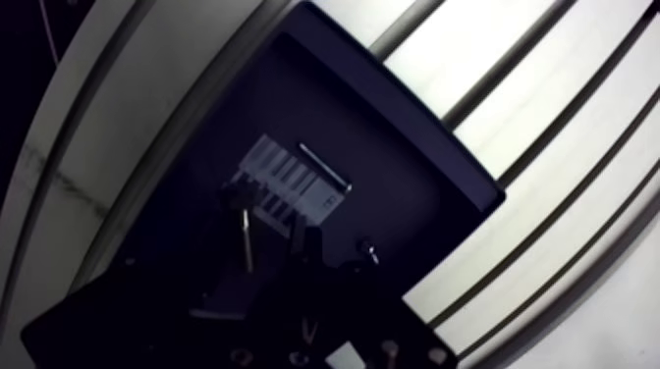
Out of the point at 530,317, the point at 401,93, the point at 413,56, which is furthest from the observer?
the point at 530,317

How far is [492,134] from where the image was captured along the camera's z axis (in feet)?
0.59

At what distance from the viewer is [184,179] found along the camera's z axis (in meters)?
0.17

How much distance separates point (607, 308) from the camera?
9.25 inches

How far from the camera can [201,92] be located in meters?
0.17

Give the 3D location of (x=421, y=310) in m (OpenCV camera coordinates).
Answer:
(0.061, 0.074, 0.228)

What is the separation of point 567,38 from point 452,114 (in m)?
0.08

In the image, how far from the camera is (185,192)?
0.18 metres

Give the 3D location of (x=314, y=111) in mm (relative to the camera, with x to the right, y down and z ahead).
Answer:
(-5, -37, 164)

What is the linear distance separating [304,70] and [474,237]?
13.4 centimetres

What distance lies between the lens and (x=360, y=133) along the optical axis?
0.17 metres

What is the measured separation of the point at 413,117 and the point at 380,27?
4.6 centimetres

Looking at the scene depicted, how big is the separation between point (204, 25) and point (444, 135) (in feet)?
0.38

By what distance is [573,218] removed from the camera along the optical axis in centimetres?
20.8

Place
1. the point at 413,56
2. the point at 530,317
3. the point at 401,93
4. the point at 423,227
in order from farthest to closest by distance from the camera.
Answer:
the point at 530,317
the point at 423,227
the point at 413,56
the point at 401,93

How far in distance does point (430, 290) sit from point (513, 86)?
5.12 inches

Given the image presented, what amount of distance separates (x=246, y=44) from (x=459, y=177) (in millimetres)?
113

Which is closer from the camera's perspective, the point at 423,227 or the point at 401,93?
the point at 401,93

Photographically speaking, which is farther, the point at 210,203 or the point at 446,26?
the point at 210,203

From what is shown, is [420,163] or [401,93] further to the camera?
[420,163]

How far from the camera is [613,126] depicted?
18.2cm

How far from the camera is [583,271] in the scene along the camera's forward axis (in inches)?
9.05

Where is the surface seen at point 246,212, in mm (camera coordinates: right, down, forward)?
(-37, 8, 172)
